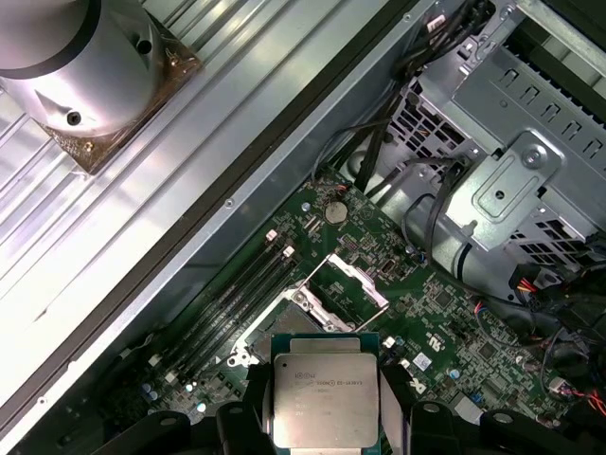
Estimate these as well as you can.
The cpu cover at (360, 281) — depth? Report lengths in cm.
Around 33.6 cm.

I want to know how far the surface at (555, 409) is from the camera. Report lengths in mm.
Around 321 mm.

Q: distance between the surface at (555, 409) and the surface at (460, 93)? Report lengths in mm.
Around 280 mm.

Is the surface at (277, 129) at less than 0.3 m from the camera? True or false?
True.

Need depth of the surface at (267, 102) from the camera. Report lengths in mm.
Around 372 mm.

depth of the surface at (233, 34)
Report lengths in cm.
Around 37.9 cm.

